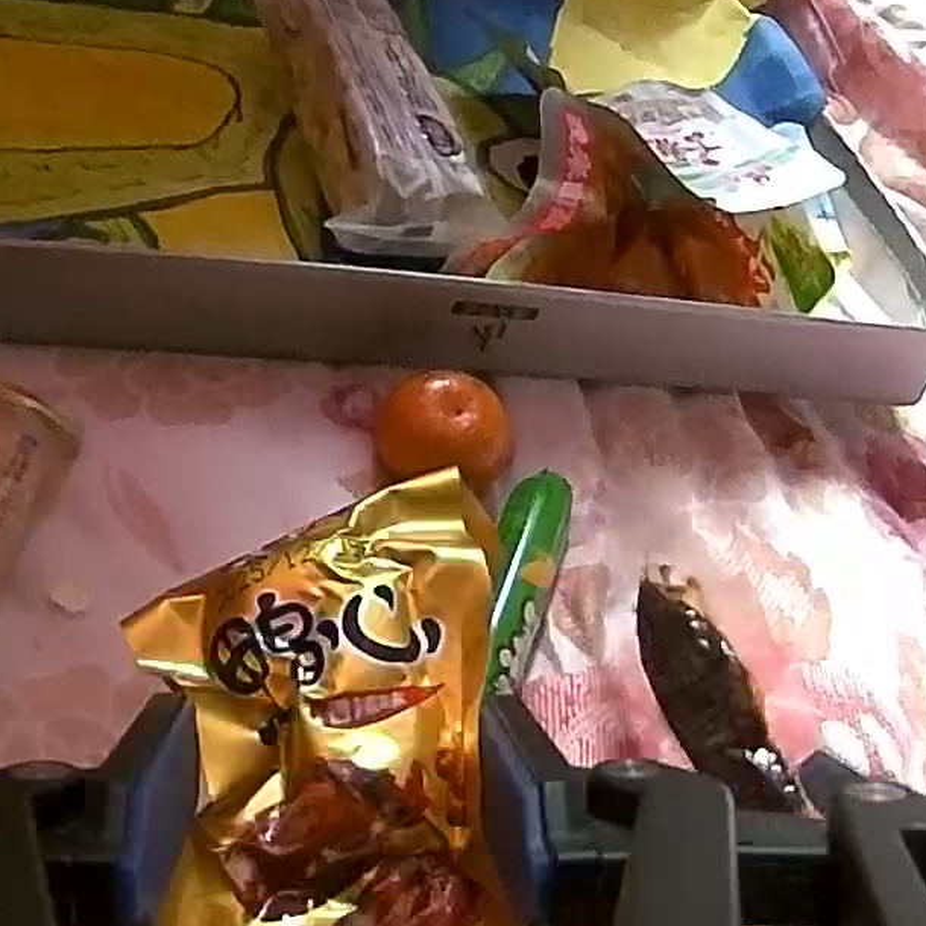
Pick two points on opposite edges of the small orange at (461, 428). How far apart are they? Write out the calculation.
Real size ~ 3.5 cm
Edges: (376, 421), (510, 433)
Size in pixels = sqrt((510 - 376)**2 + (433 - 421)**2) = 135 px
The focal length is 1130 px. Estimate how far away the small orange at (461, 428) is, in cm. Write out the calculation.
Depth = focal length * real size / size in pixels = 1130 * 3.5 / 135 = 29.3 cm
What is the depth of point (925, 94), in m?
0.47
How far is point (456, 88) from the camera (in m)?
0.43
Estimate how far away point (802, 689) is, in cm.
27.6
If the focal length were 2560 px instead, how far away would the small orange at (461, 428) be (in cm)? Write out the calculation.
Depth = focal length * real size / size in pixels = 2560 * 3.5 / 135 = 66.4 cm
